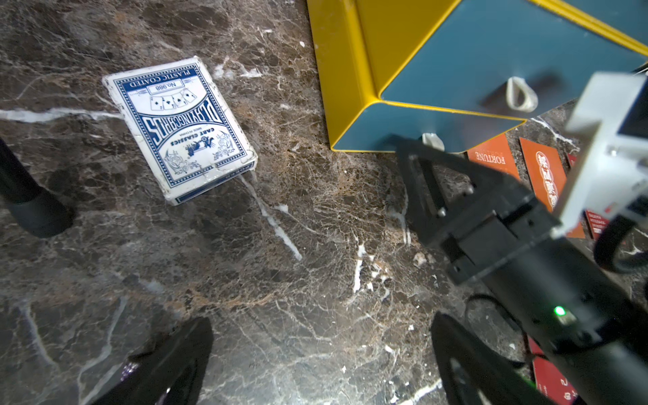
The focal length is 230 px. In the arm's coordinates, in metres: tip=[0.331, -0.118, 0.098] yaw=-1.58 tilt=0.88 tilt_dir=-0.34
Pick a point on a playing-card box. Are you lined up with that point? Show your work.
Playing-card box: pixel (179, 129)
Going straight down, the gripper lands at: (277, 307)
Offset right in the picture ≈ -0.080 m
Offset up in the picture ≈ 0.111 m
Picture right, in the arm's axes = (cos(yaw), sin(yaw)) = (cos(-1.58), sin(-1.58)) = (-0.009, -1.000)
Picture up, in the arm's axes = (-sin(yaw), cos(yaw)) = (1.000, -0.009)
Move = offset right × picture right + offset up × picture up = -0.080 × (-0.009, -1.000) + 0.111 × (1.000, -0.009) = (0.112, 0.079) m
Target = tip + move = (0.331, -0.118) + (0.112, 0.079) = (0.443, -0.039) m
Distance to move = √(0.112² + 0.079²) = 0.137 m
Lined up (within 0.02 m)? 0.137 ≥ 0.02, so no
